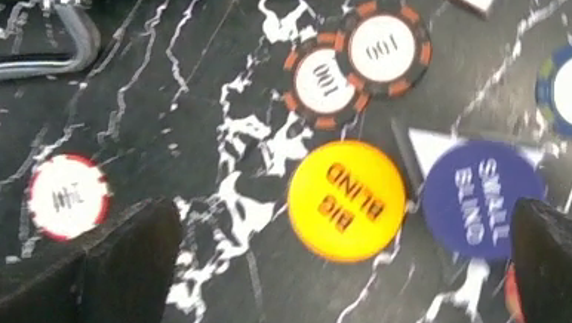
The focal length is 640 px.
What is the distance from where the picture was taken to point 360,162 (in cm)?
26.1

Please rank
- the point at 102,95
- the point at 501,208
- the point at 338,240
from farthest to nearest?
the point at 102,95, the point at 338,240, the point at 501,208

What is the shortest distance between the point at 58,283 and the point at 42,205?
0.762ft

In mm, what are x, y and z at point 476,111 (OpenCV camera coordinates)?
(78, -20, 254)

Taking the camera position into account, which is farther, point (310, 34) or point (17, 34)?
point (17, 34)

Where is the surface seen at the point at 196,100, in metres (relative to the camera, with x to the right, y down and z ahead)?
(-0.039, -0.028, 0.295)

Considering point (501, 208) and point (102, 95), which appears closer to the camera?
point (501, 208)

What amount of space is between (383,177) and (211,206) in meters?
0.081

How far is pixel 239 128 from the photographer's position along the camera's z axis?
0.288m

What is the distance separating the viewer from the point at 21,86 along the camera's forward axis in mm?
325

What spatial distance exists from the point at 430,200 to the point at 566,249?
148 millimetres

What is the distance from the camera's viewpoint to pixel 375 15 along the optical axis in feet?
0.866

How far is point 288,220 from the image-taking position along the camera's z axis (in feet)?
0.924

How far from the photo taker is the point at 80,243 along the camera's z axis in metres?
0.118

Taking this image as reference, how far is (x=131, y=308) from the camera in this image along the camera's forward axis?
0.421 feet

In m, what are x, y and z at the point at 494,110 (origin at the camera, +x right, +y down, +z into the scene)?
(0.085, -0.021, 0.252)

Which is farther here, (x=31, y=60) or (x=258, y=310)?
(x=31, y=60)

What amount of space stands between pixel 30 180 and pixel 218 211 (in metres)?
0.097

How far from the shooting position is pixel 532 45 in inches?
9.68

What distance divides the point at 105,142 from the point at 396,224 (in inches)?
5.57

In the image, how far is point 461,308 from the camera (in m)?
0.258

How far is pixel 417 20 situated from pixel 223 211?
0.389ft

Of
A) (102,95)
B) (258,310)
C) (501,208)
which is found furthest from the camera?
(102,95)
